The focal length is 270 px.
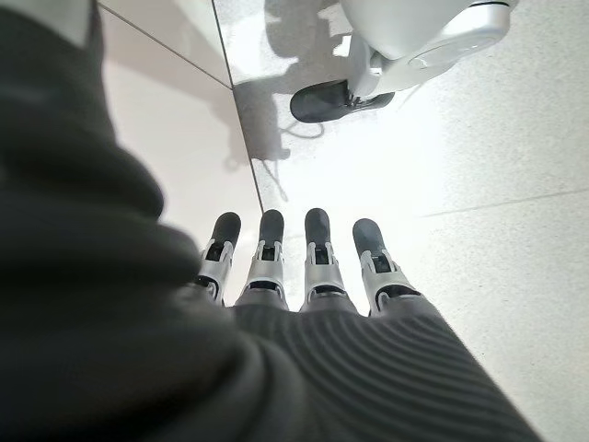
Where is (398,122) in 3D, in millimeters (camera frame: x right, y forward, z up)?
(212, 453, 167)

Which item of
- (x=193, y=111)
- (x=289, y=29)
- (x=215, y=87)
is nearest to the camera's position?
(x=193, y=111)

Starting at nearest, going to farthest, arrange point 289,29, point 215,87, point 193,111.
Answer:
point 193,111 → point 215,87 → point 289,29

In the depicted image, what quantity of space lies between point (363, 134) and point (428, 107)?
107 millimetres

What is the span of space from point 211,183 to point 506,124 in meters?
0.47

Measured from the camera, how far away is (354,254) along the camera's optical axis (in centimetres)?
51.5

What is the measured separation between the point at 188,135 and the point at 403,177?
14.63 inches

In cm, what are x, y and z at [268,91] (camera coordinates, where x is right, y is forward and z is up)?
(-0.5, 47.4, 22.9)

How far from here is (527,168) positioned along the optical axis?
0.44 metres

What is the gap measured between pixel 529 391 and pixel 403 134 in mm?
556

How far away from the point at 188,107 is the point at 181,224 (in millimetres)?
126

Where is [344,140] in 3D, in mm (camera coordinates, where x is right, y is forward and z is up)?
(128, 473, 144)

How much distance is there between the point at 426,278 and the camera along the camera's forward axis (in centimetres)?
50.3

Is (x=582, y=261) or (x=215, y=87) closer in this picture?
(x=215, y=87)

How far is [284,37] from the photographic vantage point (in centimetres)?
45.2

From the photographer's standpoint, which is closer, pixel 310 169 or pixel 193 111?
pixel 193 111

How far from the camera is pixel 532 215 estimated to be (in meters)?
0.45

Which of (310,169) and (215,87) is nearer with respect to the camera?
(215,87)

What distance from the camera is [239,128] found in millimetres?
415

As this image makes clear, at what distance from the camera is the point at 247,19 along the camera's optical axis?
1.495 ft

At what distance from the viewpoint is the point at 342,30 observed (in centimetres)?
43.7

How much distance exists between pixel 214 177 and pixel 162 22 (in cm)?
15.0

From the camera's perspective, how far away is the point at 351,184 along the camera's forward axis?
488 mm
